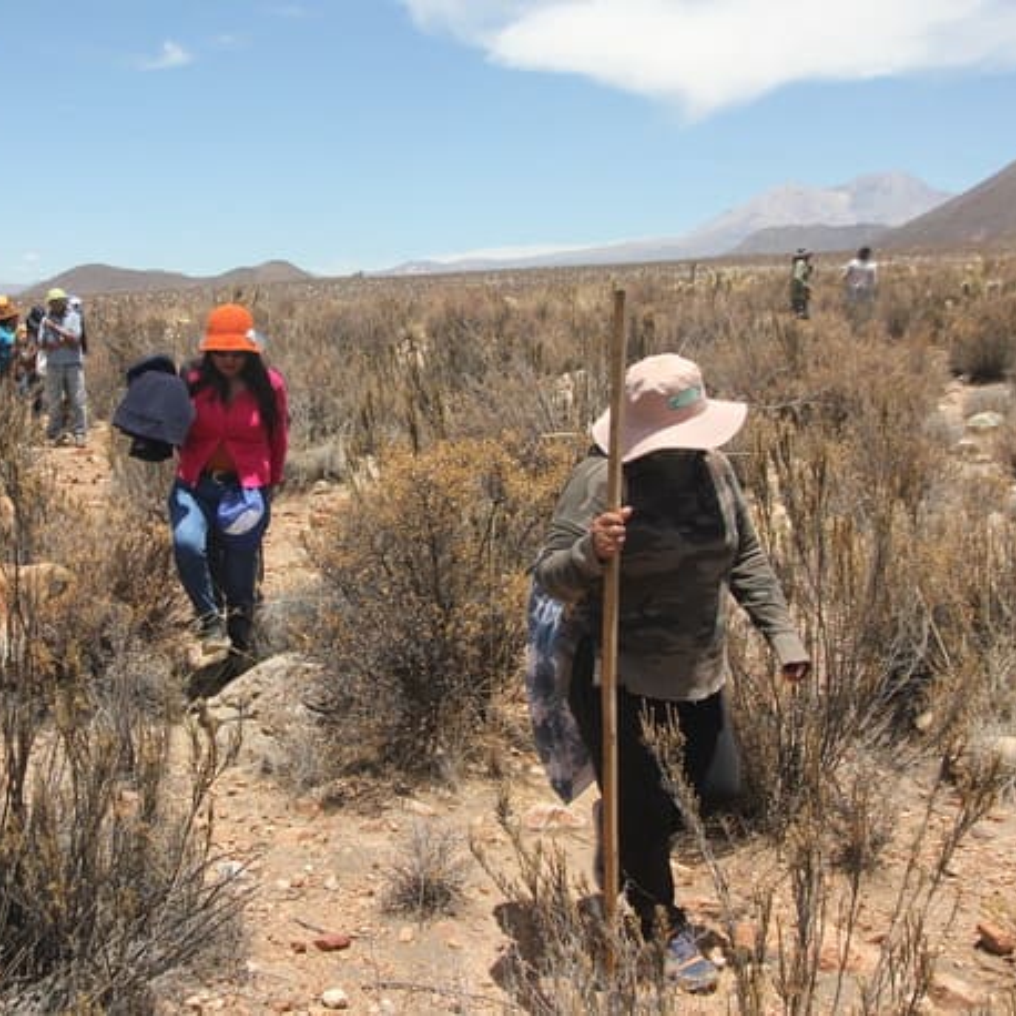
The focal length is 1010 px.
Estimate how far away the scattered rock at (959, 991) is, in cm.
251.4
